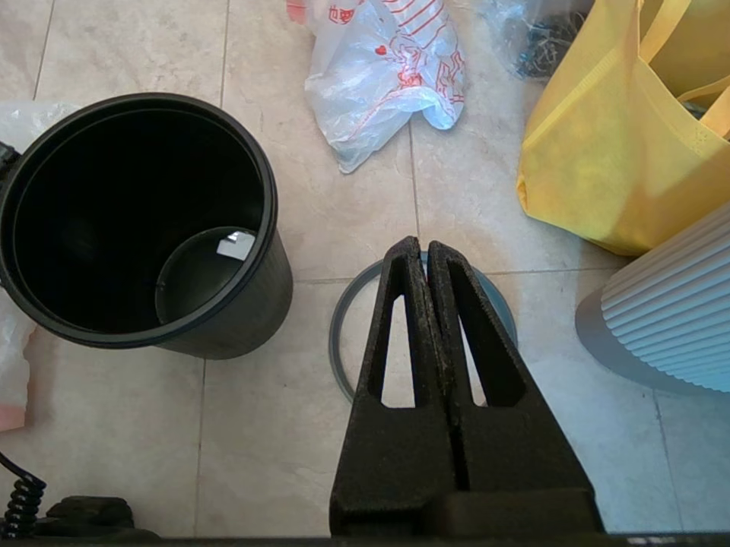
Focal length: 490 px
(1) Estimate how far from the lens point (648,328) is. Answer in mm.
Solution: 513
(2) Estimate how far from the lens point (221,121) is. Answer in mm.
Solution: 490
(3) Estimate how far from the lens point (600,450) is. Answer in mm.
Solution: 632
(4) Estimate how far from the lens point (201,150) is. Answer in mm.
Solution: 570
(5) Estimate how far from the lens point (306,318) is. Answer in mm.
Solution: 689
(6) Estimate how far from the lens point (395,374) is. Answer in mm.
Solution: 666
